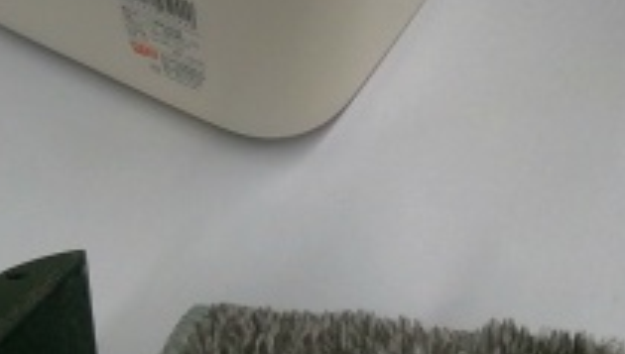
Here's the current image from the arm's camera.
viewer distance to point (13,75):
24.4 cm
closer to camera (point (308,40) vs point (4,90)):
Point (308,40)
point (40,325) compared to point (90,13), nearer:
Point (40,325)
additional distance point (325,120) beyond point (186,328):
7.9 cm
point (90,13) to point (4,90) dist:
5.8 cm
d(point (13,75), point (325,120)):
11.8 cm
